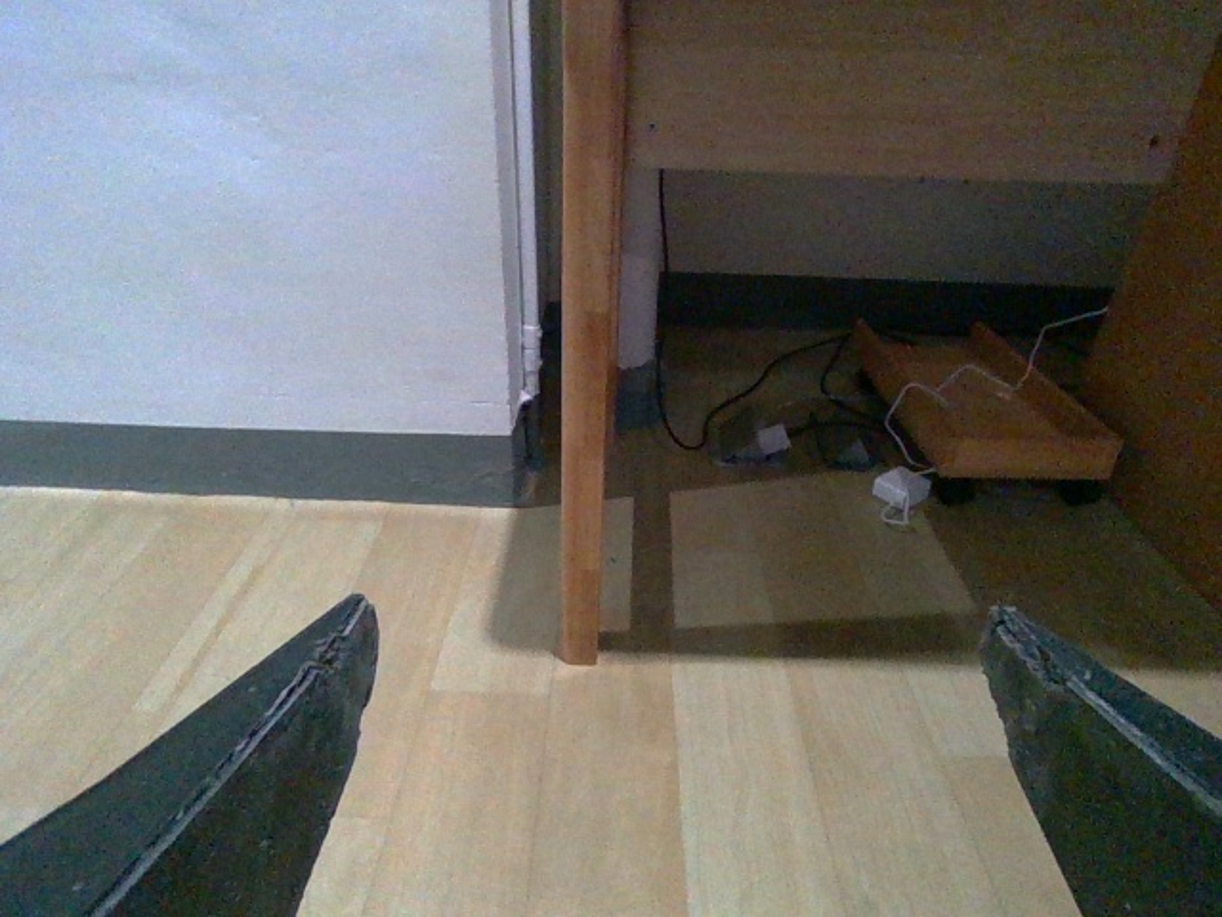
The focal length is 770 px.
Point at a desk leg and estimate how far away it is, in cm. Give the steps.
Location: (592, 325)
Endpoints: (562, 332), (615, 332)
Size in pixels = 615 − 562 = 53 px
Actual size ≈ 4.4 cm
Depth = focal length × actual size ÷ size in pixels = 770 × 4.4 ÷ 53 = 63.9 cm
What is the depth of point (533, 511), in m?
1.019
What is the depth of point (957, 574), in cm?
91.8
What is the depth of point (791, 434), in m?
1.191
